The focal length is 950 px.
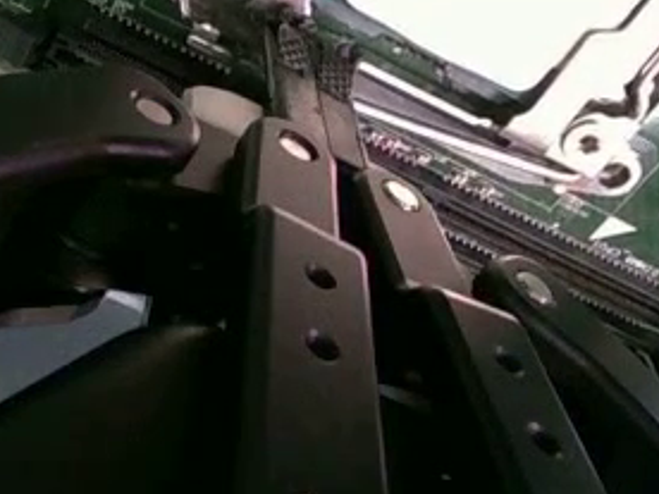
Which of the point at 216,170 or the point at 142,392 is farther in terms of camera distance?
the point at 216,170

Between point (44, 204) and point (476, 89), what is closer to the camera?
point (44, 204)

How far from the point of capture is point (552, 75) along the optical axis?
0.158m

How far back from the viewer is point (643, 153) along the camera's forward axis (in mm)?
177

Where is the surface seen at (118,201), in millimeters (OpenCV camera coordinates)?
(-24, -5, 107)

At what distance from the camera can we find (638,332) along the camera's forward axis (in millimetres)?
200

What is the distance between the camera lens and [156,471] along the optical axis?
0.077m

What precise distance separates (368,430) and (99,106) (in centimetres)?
4.9

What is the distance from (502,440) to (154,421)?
0.100ft

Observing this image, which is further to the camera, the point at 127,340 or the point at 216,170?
the point at 216,170

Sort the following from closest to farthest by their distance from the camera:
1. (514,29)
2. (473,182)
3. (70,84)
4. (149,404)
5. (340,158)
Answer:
(149,404), (70,84), (340,158), (514,29), (473,182)

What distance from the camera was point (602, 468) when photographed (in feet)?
0.360

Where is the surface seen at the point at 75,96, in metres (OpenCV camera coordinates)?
(-0.029, -0.017, 0.104)

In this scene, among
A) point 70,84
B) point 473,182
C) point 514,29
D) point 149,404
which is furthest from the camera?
point 473,182

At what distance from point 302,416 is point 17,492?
2.3 cm

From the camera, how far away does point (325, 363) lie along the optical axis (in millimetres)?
85

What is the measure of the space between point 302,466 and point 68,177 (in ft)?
0.141

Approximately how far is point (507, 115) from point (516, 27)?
0.017 meters

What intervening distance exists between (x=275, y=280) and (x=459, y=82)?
0.081m

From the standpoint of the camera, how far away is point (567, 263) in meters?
0.187

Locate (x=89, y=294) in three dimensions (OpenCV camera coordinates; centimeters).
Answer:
(-2.9, 0.6, 11.3)

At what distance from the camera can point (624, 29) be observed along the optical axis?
154 mm

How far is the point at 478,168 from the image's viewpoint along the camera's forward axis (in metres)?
0.176
